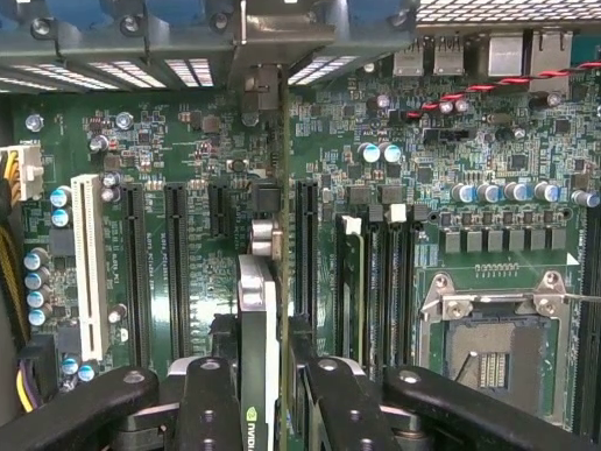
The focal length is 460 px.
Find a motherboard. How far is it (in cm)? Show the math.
Position in the image: (436, 235)
Opposite edges: (24, 235), (583, 250)
Apparent span = √((583 - 24)² + (250 - 235)²) = 559 px
Real span ≈ 27.5 cm
Depth = focal length × real span / apparent span = 460 × 27.5 / 559 = 22.6 cm
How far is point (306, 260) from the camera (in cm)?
22.1
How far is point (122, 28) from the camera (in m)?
0.106
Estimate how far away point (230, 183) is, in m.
0.219
